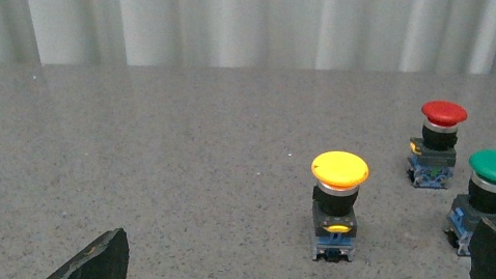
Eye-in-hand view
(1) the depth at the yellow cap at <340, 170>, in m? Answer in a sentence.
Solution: Seen from the camera, the yellow cap at <340, 170> lies at a depth of 0.282m.
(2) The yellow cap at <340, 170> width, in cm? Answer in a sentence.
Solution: The yellow cap at <340, 170> is approximately 3.8cm in width.
